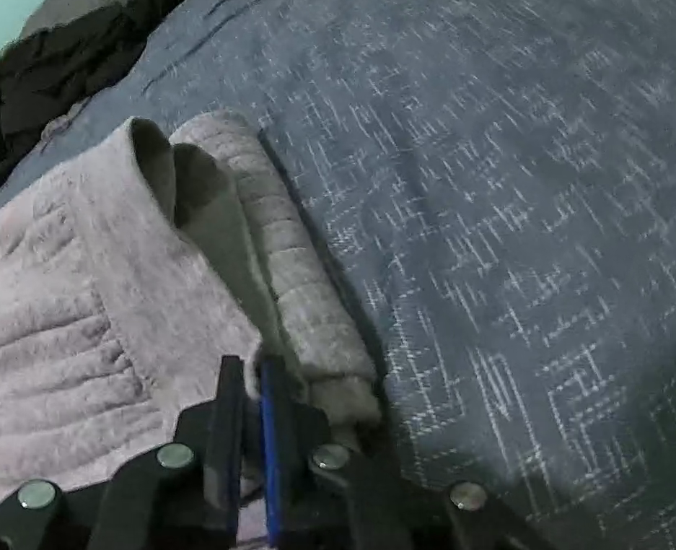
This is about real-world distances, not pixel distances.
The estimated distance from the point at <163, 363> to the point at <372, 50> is 194mm.
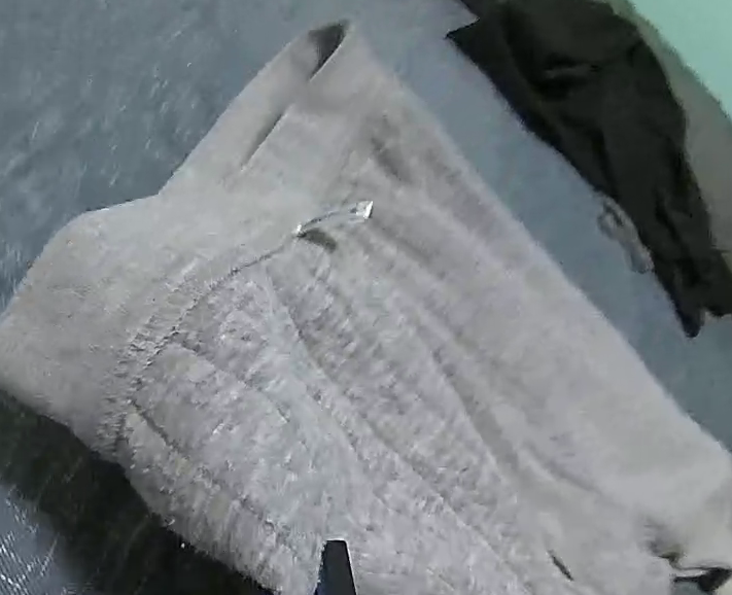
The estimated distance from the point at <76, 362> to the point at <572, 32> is 733mm.
